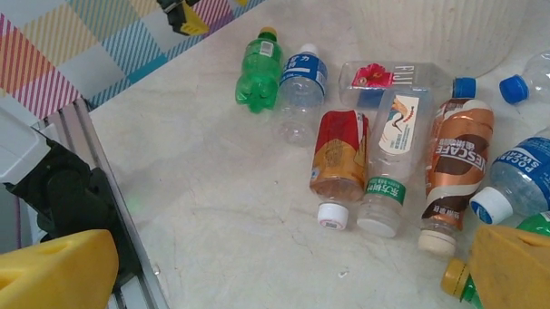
**Question:** Forward gap along the gripper's axis between gripper tips and the green bottle near (257, 87)? I need it in cm. Format: JSON
**Answer:** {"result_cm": 39.6}

**Question:** Left or right: where is the green bottle near (257, 87) relative to the jaws? Format: JSON
**Answer:** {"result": "left"}

